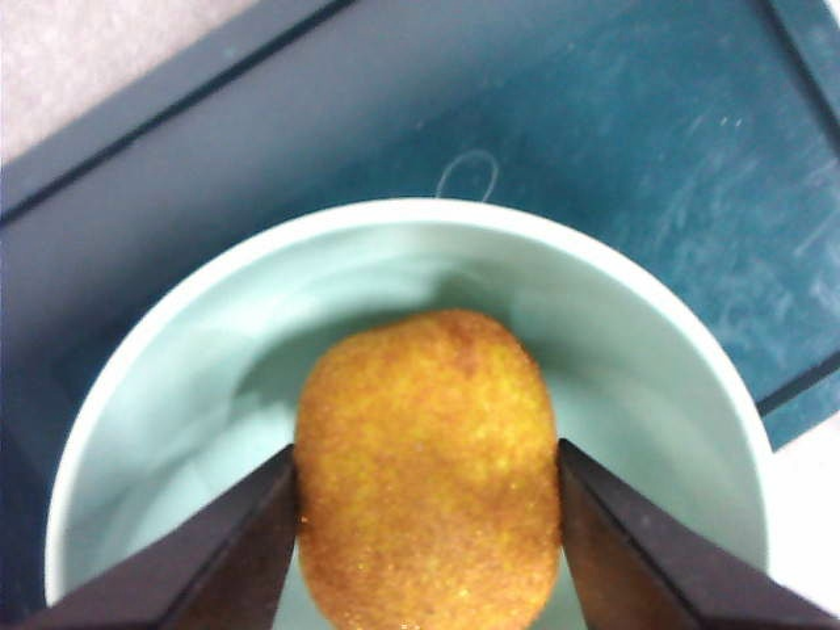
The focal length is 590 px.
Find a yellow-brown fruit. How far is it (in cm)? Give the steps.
Position in the image: (427, 471)
Edge pixels: (298, 477), (556, 466)
Size in pixels = √((556 - 298)² + (477 - 466)²) = 258 px
Real size ≈ 4.8 cm
Depth = focal length · real size / size in pixels = 590 · 4.8 / 258 = 11.0 cm
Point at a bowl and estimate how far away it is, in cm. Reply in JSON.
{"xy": [172, 368], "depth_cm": 10.6}
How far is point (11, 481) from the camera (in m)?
0.155
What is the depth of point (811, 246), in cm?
15.5
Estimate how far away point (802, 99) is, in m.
0.153
